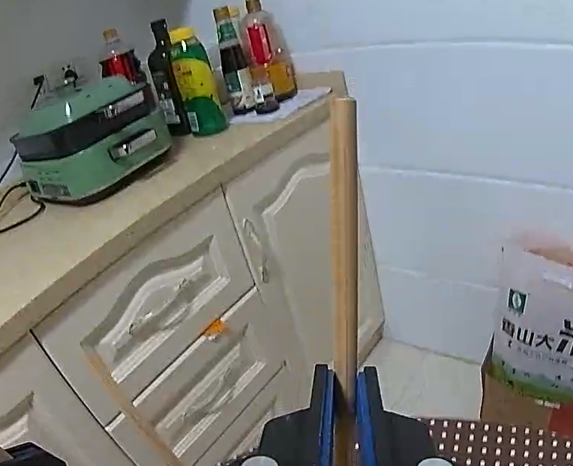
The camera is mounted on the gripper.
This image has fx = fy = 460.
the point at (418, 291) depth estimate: 119.0 centimeters.
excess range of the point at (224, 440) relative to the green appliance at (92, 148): 14.6 centimeters.
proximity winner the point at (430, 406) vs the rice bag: The rice bag.
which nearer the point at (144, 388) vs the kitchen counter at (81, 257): The kitchen counter at (81, 257).
